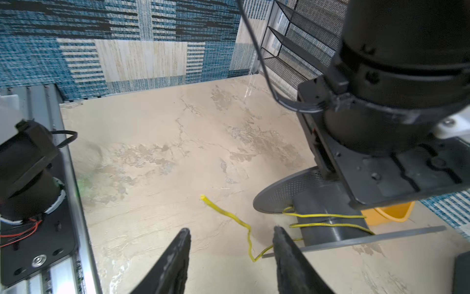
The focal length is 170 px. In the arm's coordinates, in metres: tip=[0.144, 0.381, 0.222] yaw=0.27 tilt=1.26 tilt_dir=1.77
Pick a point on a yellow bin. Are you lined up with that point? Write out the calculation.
Yellow bin: pixel (385, 215)
Where the gripper would land if it went straight down: (196, 290)
Offset right in the image ≈ 0.351 m
Offset up in the image ≈ 0.107 m
Image right, in the arm's axes = (cos(yaw), sin(yaw)) = (cos(0.27), sin(0.27)) = (0.964, 0.267)
Image up, in the arm's axes = (-sin(yaw), cos(yaw)) = (-0.267, 0.964)
Move = offset right × image right + offset up × image up = 0.351 × (0.964, 0.267) + 0.107 × (-0.267, 0.964) = (0.310, 0.197) m
Goal = tip + move = (0.144, 0.381) + (0.310, 0.197) = (0.454, 0.578) m
Length of the move = √(0.310² + 0.197²) = 0.367 m
Lined up (within 0.02 m)? 0.367 ≥ 0.02, so no
